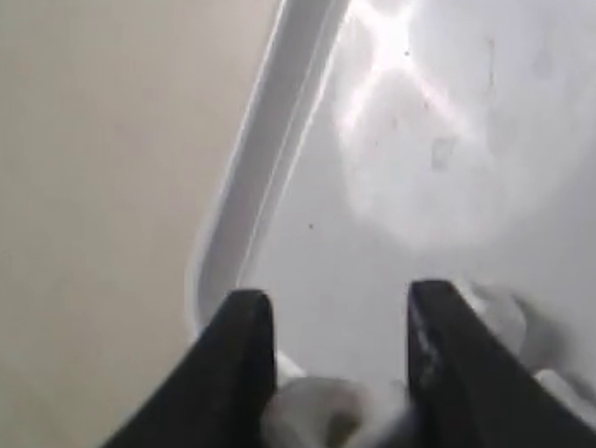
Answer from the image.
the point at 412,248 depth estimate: 22 centimetres.
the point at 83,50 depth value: 33 centimetres.
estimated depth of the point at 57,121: 34 centimetres.
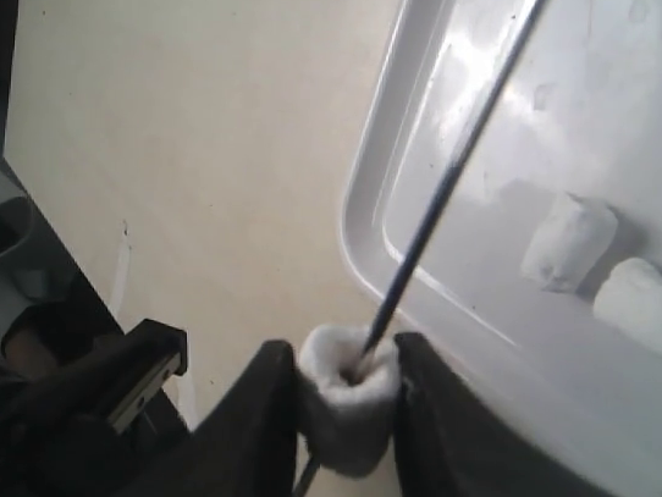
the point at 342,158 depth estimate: 26 centimetres.
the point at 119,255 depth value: 46 centimetres.
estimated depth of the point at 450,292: 22 centimetres.
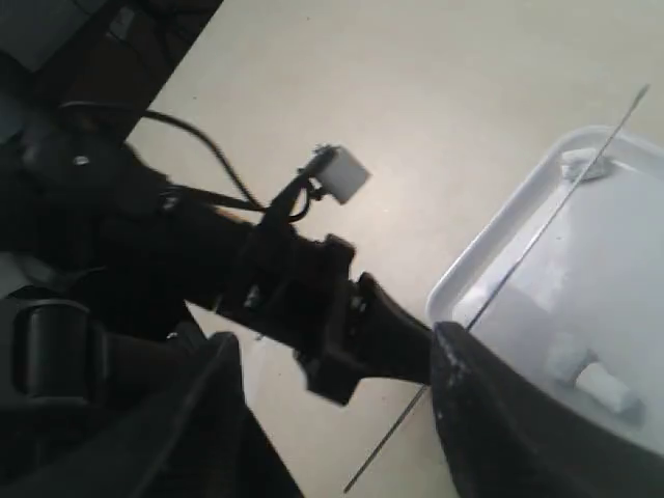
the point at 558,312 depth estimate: 34 centimetres.
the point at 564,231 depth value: 36 centimetres.
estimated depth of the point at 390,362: 27 centimetres.
